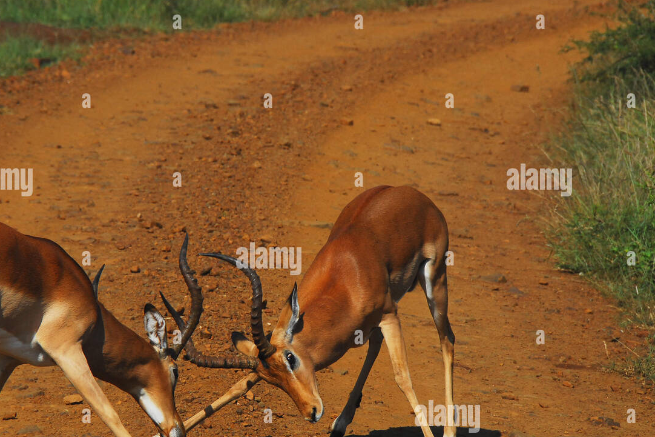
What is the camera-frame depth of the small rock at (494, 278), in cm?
1016.4
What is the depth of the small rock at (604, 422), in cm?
746.5
